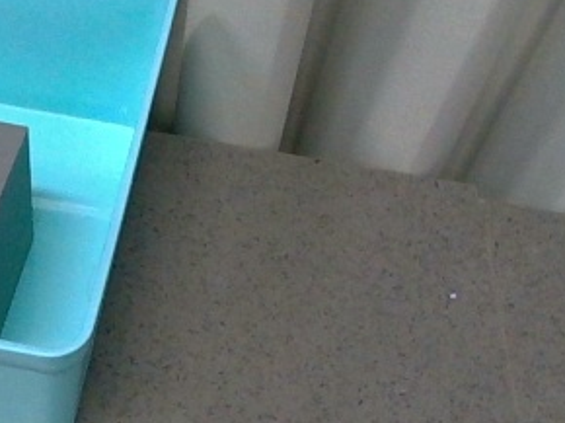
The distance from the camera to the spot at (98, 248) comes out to 0.407m.
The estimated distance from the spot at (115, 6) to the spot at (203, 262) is 0.147m.
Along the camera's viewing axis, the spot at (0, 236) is 0.324m out.
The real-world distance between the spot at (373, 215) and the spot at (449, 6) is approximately 0.123m.
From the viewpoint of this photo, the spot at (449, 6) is 0.434m away.
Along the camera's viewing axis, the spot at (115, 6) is 0.420m out.
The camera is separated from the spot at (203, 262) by 0.420m.
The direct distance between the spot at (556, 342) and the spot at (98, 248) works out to 0.251m.
